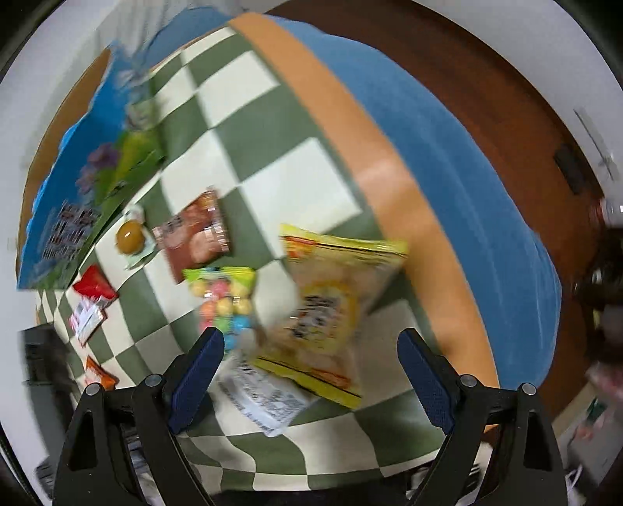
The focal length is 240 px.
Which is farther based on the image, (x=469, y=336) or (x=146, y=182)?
(x=146, y=182)

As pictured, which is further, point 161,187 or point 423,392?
point 161,187

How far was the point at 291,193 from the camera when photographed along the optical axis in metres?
0.191

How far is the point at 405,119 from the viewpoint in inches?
7.16

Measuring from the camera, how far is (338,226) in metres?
0.183

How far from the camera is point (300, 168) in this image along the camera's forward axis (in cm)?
18.8

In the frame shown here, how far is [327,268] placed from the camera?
17.4 centimetres

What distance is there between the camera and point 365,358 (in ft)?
0.589

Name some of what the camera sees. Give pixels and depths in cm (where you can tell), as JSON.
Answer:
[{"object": "jelly cup", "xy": [131, 236], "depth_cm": 21.1}, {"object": "yellow chips bag", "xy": [331, 311], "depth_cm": 16.7}, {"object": "blue-green box", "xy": [78, 202]}, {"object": "candy bag", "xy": [222, 296], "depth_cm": 20.6}]

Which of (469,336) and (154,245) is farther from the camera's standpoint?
(154,245)

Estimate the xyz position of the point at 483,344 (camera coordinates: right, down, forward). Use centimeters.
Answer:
(14.4, 6.7, 15.8)

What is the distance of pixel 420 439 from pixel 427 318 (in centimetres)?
12.4

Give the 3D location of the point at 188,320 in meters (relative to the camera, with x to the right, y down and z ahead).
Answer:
(-0.131, 0.057, 0.222)

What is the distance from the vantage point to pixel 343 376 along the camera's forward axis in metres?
0.165

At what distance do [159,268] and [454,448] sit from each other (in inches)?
11.16

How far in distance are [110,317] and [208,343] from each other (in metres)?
0.311

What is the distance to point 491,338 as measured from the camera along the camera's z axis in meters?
0.163

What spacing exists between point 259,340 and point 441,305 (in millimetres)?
156
